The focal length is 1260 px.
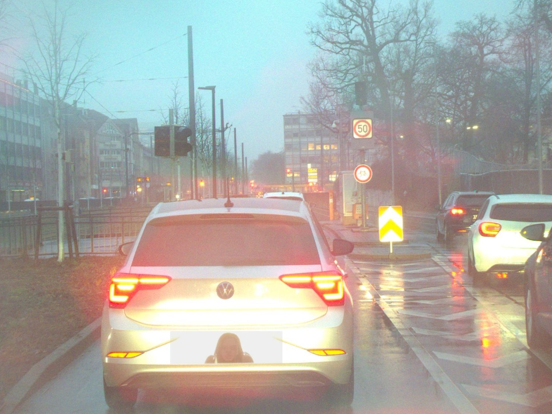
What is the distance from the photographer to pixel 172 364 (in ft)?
25.7

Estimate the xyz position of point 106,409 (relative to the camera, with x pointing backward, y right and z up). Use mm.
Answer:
(-7813, -1047, -1244)

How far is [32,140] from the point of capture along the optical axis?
7328 millimetres

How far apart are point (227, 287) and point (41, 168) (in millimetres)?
1351

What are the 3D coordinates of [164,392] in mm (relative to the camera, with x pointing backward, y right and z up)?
(-7801, -690, -1134)

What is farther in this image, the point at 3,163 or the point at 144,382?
the point at 144,382

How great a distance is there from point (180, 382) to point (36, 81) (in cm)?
203

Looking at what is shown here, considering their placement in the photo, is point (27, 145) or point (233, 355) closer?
point (27, 145)

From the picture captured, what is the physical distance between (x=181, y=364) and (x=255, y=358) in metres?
0.46

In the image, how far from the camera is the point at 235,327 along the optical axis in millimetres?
7860

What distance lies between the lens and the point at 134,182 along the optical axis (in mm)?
7632

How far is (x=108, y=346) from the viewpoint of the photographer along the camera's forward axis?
7809 mm

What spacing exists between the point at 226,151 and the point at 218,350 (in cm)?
122

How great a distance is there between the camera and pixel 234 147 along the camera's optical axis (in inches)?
309

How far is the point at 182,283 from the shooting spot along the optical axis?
25.8ft

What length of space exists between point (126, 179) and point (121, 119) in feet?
1.35

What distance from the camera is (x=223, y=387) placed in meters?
7.80

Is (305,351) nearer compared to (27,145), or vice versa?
(27,145)

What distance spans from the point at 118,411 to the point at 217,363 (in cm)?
67

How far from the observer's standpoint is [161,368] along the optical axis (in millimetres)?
7869

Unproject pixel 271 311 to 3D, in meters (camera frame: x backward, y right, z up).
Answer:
(-7.86, -0.03, -0.65)
